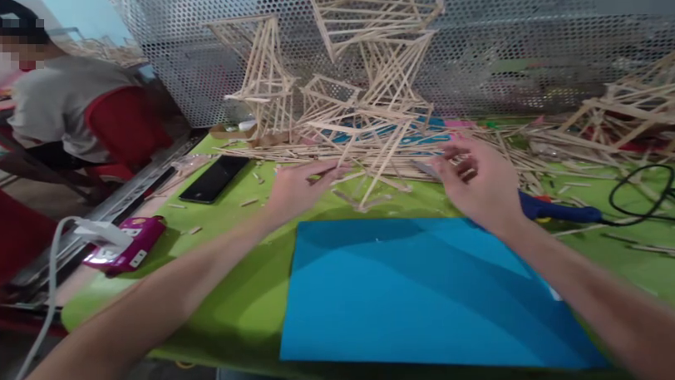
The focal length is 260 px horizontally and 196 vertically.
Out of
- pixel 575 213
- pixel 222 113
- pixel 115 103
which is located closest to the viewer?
pixel 575 213

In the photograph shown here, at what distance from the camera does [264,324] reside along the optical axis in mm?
297

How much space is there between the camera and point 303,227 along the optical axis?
40.5 centimetres

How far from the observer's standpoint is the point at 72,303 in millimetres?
327

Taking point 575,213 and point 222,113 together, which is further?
point 222,113

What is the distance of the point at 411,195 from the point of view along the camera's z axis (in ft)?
1.465

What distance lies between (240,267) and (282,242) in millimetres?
67

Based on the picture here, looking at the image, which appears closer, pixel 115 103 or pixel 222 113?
pixel 222 113

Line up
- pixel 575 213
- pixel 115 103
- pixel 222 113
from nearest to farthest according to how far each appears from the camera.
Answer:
pixel 575 213 < pixel 222 113 < pixel 115 103

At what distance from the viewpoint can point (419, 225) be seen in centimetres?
40.3

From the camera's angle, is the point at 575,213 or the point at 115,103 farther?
the point at 115,103

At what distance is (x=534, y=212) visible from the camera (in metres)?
0.392

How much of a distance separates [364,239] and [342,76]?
503 mm

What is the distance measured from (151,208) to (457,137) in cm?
64.7

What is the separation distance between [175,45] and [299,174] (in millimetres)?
534

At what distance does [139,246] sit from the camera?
361mm

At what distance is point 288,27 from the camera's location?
19.41 inches

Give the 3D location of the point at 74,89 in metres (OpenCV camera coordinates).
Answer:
(-1.045, -0.529, 0.935)

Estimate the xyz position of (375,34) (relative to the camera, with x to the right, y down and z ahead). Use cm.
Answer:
(6.1, -33.8, 40.8)

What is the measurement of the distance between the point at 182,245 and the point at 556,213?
54.1 cm

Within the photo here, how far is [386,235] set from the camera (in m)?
0.389

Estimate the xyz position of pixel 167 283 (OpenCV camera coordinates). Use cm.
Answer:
(-17.9, 13.0, 27.4)

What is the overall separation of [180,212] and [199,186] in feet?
1.684
